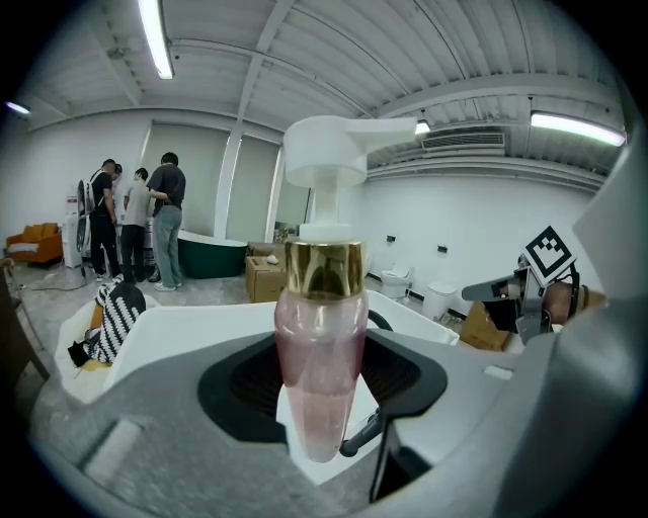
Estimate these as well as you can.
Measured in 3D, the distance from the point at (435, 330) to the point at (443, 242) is 93.0 inches.
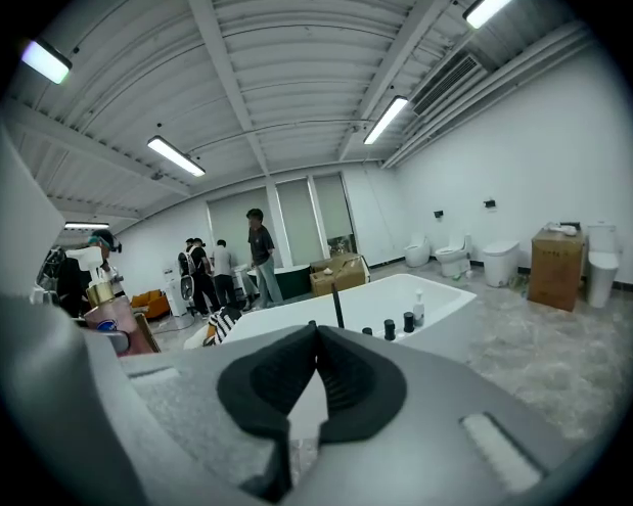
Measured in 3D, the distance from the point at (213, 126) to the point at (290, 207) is 92.0 inches.
